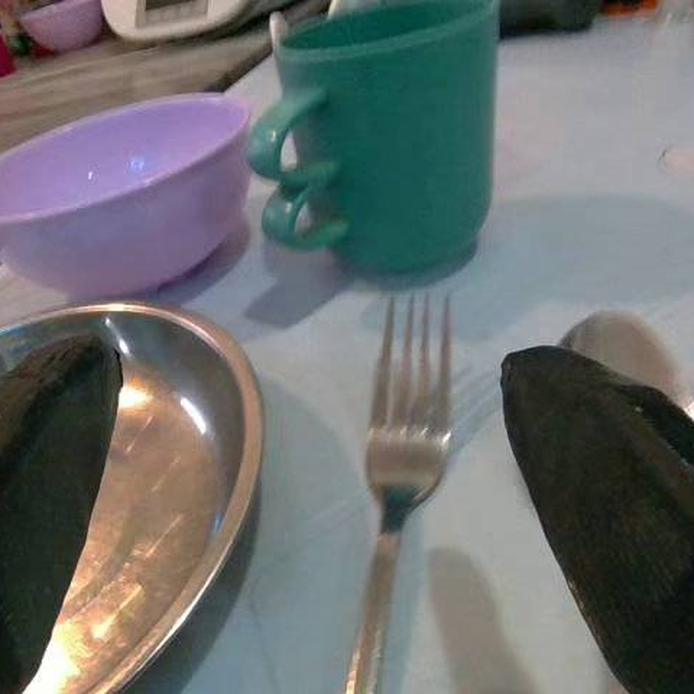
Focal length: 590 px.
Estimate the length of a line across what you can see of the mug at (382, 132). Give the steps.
Actual size ≈ 8.0 cm
Edges: (253, 127), (491, 138)
Size in pixels = √((491 - 253)² + (138 - 127)²) = 238 px
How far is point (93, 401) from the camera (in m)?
0.083
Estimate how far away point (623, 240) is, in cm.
23.2
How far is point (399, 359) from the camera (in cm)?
19.9
